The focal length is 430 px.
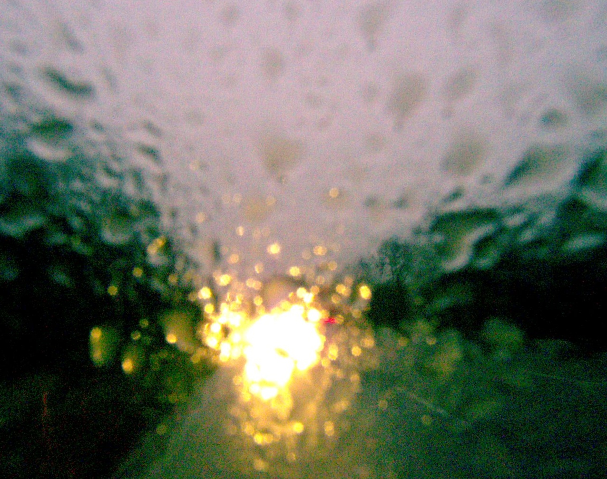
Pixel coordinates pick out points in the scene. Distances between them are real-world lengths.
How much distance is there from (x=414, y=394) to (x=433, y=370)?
333 centimetres

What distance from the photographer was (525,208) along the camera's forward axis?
3429cm

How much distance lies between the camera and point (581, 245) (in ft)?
92.6

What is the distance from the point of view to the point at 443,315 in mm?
35806

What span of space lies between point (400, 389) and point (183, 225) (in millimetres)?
50545

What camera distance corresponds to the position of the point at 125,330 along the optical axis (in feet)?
63.7

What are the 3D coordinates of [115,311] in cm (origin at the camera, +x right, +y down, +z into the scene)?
(-843, 318, 1861)

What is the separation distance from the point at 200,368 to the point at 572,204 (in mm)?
26127

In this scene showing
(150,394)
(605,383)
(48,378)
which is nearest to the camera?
(150,394)

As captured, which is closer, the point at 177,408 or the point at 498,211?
the point at 177,408

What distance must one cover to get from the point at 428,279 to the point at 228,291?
6516 cm

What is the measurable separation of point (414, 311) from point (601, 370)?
36.4 meters

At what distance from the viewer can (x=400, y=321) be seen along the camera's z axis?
147ft

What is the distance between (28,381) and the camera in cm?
1036

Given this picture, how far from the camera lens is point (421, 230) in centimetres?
7128

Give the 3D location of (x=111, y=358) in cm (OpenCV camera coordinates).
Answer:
(-739, 447, 1556)

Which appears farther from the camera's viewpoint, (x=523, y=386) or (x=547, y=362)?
(x=547, y=362)

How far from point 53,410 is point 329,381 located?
20.4 feet

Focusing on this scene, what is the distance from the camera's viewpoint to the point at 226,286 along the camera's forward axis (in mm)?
3222

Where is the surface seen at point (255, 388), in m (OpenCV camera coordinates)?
(-1.10, 3.37, 9.37)

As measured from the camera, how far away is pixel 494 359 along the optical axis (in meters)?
14.0

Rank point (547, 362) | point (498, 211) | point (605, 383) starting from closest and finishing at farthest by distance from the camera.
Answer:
1. point (605, 383)
2. point (547, 362)
3. point (498, 211)

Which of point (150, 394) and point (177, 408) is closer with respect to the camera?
point (177, 408)
